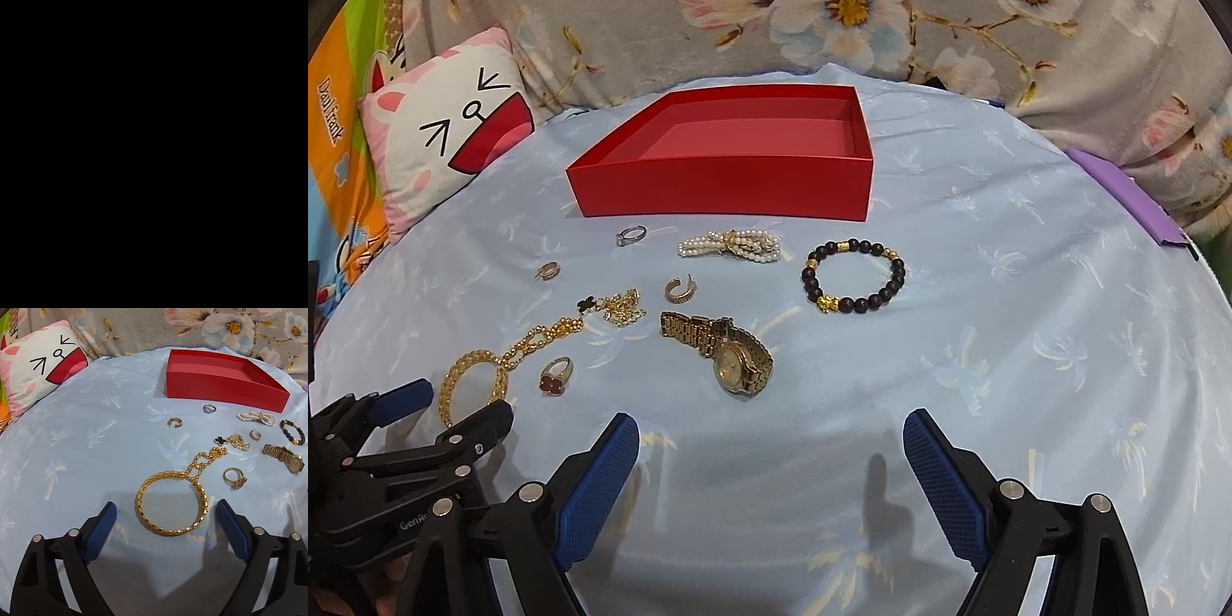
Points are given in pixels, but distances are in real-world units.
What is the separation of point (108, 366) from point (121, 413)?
0.287 m

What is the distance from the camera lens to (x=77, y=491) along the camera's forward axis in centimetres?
13.5

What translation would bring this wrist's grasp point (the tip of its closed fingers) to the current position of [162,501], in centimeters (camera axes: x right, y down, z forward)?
(-0.2, 0.0, -0.7)

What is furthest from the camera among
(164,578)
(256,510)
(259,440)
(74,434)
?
(74,434)

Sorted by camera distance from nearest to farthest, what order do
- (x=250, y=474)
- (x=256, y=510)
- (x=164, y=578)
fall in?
(x=164, y=578) < (x=256, y=510) < (x=250, y=474)

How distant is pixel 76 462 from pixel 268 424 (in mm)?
283

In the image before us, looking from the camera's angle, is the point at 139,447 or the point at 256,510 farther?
the point at 139,447

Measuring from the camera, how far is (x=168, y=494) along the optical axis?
12.6 cm

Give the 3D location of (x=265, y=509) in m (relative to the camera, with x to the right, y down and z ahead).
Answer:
(0.104, 0.045, 0.102)

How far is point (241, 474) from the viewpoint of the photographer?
12.7 cm

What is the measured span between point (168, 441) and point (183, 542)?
11.0cm

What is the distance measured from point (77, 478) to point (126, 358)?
1.470ft

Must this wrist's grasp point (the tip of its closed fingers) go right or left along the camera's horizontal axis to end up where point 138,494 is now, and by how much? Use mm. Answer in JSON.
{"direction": "left", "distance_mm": 24}

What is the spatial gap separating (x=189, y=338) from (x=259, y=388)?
16.65 inches

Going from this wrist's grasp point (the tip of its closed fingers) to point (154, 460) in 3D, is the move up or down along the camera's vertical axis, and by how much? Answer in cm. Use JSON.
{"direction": "up", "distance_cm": 3.7}

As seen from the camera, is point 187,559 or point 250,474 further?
point 250,474

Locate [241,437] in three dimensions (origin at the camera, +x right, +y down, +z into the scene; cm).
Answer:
(11.1, -3.1, 16.1)

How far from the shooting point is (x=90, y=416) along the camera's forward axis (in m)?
0.216

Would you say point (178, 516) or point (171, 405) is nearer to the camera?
point (178, 516)

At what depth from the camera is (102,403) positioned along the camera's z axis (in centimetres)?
24.0

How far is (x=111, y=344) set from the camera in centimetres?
43.1

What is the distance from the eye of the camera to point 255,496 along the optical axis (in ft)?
0.369

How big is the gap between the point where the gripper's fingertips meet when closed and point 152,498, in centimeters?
1.3

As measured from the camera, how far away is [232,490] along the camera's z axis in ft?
0.397

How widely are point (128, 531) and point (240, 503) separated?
102mm

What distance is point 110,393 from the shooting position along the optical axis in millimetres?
266

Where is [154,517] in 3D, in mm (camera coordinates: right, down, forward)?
(0, 46, 115)
